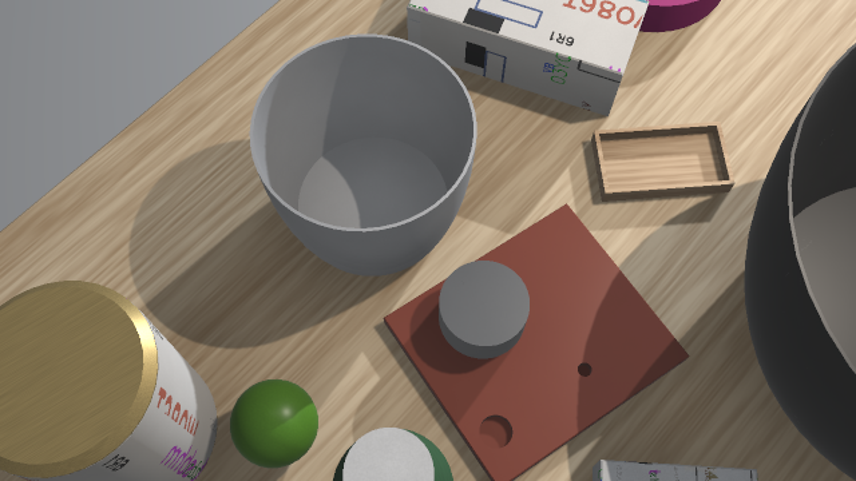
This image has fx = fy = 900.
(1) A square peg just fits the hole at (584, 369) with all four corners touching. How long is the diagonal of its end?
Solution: 0.007 metres
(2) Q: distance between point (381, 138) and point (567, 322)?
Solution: 0.141 metres
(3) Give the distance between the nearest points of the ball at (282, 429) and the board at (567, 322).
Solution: 0.051 metres
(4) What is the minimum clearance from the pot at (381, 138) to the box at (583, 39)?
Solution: 0.048 metres
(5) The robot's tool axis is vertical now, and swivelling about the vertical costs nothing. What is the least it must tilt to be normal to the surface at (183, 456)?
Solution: 90 deg
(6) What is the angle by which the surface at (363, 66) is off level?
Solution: 87 deg
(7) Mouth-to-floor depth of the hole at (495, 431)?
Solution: 0.004 metres
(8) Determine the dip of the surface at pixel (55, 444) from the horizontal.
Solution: 0 deg
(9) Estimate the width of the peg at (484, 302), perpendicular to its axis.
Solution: 0.043 metres
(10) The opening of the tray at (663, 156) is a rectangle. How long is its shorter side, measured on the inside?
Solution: 0.033 metres
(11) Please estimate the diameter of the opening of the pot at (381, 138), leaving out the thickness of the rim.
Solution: 0.098 metres
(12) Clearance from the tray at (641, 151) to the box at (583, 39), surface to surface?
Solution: 0.013 metres
